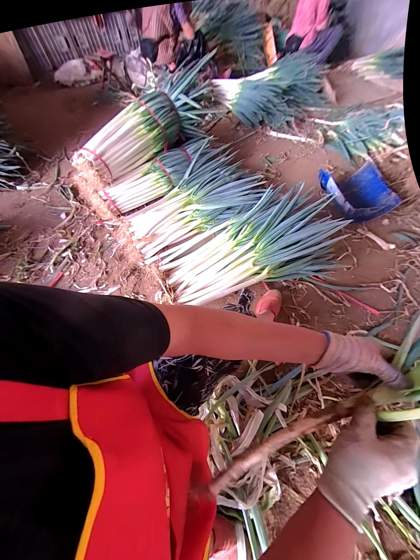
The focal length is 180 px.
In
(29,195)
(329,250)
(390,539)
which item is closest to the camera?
(390,539)

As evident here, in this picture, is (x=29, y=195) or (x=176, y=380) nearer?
(x=176, y=380)

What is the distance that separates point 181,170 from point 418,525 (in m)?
1.74

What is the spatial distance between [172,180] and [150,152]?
0.663 feet

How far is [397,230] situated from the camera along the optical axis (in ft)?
3.63

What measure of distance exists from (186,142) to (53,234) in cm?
107.7

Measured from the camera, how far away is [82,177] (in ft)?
3.87

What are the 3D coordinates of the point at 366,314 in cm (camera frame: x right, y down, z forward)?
(72.0, 16.1, 84.0)

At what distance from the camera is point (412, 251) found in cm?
101.9

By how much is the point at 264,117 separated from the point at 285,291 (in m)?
1.97

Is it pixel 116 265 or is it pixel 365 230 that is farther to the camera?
pixel 365 230

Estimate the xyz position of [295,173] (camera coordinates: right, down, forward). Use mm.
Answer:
(689, -858, 1468)

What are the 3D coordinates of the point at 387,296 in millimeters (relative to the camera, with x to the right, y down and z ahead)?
(865, 83, 888)

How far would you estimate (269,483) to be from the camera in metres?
0.55

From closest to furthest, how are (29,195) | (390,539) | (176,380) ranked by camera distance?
(176,380) < (390,539) < (29,195)

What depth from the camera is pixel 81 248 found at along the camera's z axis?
1.07 m

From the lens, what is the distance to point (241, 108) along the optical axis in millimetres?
2034

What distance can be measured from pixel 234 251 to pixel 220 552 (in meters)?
0.93

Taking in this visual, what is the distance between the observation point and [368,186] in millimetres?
1224

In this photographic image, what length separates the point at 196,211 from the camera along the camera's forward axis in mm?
1048

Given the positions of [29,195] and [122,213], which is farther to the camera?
[29,195]

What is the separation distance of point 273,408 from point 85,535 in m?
0.62

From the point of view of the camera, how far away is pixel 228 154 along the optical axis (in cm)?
134.1
